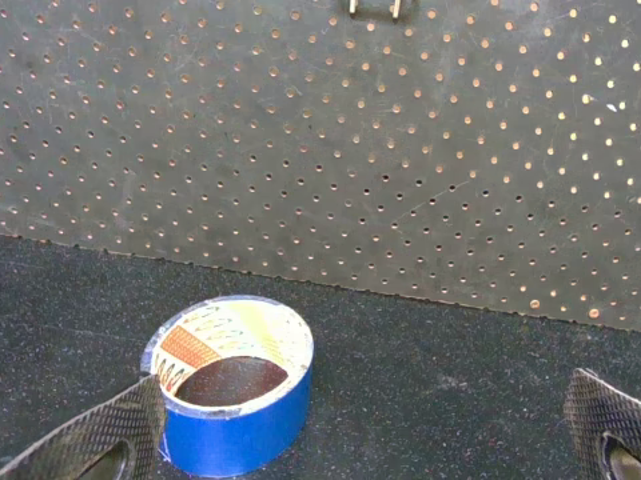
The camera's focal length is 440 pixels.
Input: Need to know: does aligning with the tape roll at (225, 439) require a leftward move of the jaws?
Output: Yes.
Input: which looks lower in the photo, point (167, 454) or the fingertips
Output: Point (167, 454).
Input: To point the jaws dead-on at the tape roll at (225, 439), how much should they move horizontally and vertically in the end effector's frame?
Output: 7.0 cm left, 11.0 cm down.
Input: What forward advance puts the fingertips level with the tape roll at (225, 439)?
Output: 6.7 cm.
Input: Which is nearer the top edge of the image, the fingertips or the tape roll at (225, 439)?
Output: The fingertips.
